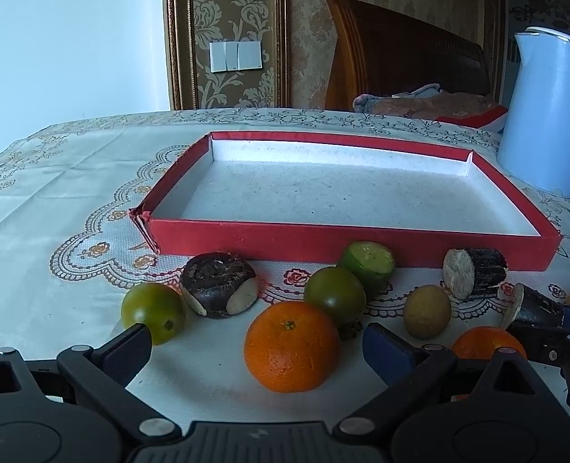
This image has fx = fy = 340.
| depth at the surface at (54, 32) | 60.1 cm |
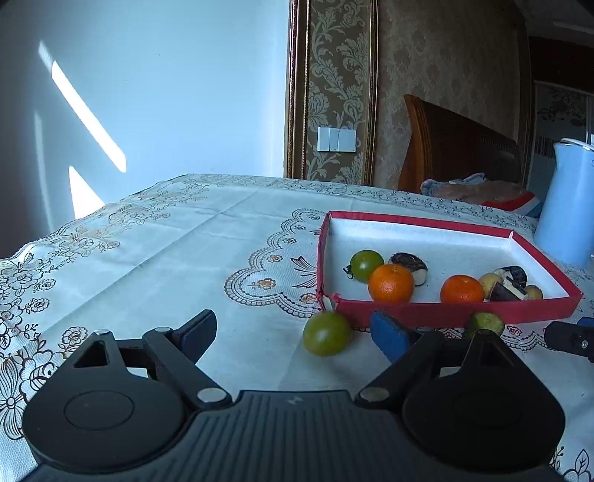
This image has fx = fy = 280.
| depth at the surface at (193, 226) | 39.7 cm |
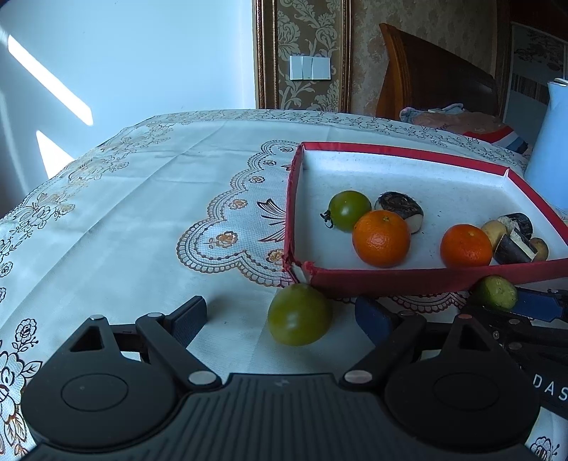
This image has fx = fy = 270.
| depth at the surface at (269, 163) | 32.8 cm |
